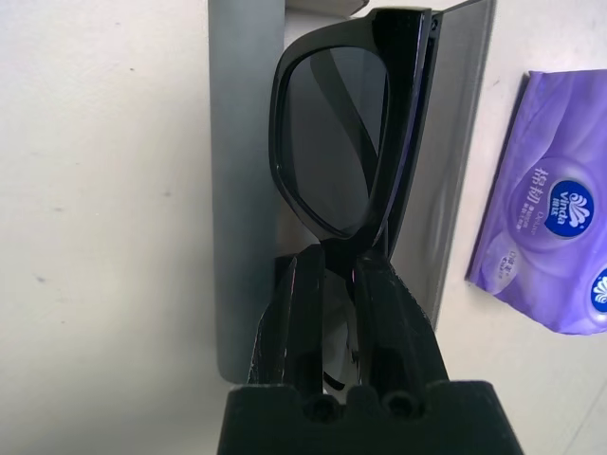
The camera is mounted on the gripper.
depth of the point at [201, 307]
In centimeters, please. 17.1 centimeters from the camera.
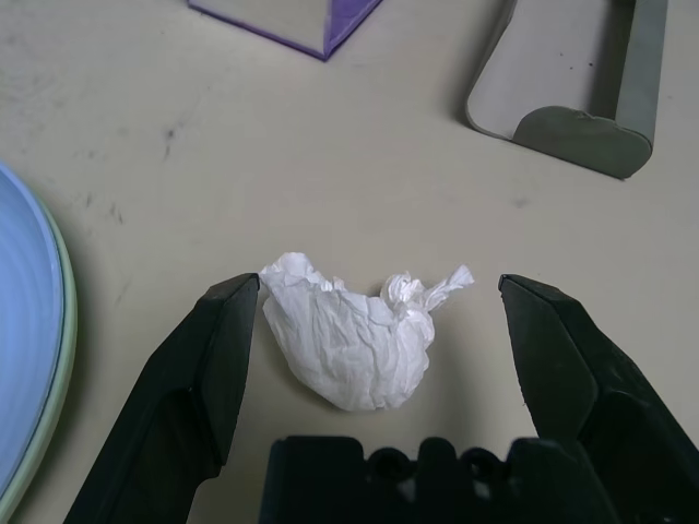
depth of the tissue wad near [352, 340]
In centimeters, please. 12.4 centimeters from the camera.
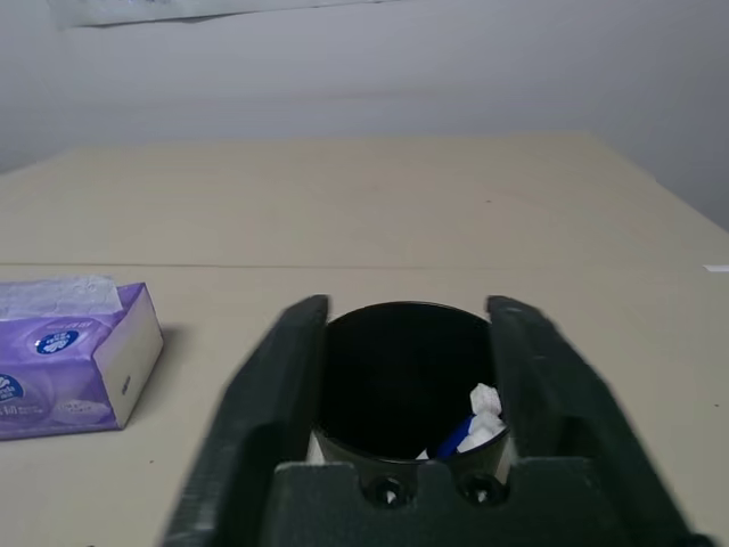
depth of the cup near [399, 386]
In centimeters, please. 20.8 centimeters from the camera.
